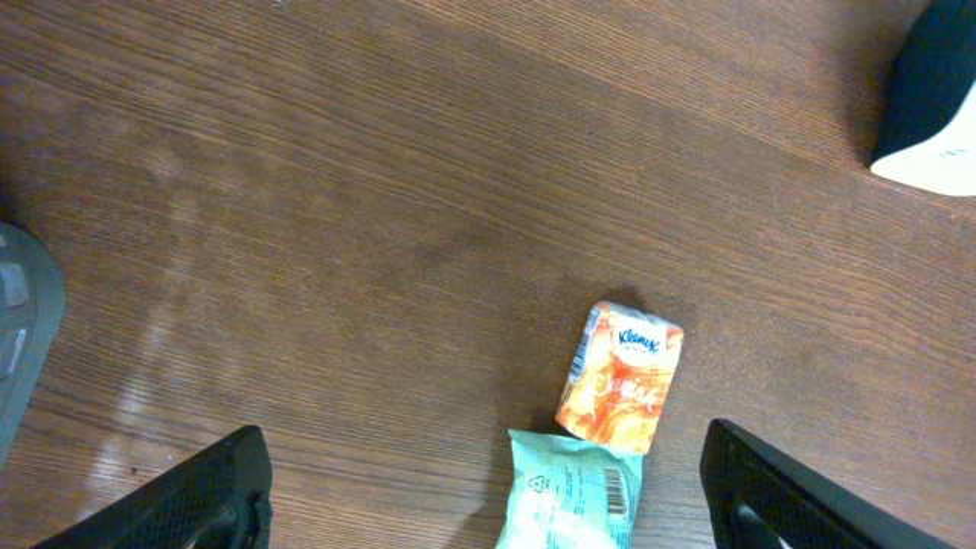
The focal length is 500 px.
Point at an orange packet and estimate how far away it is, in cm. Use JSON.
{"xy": [626, 360], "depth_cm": 28.0}
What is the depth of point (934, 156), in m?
0.294
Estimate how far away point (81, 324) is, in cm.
25.1
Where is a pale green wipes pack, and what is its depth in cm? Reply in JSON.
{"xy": [574, 496], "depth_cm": 26.6}
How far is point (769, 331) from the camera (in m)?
0.323
